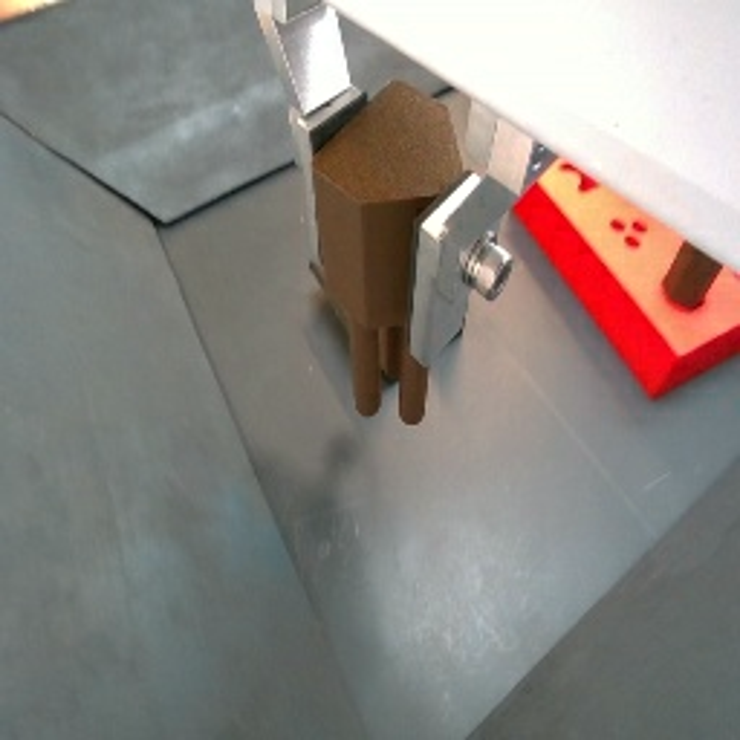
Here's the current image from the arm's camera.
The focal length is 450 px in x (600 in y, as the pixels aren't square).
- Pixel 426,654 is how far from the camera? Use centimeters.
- 32.0 cm
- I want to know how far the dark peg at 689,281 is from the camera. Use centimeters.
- 37.5 cm
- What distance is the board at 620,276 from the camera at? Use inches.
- 16.2 in
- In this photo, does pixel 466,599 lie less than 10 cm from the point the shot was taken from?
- No
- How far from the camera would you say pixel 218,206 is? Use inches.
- 22.0 in
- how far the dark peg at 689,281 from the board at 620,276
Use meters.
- 0.053 m
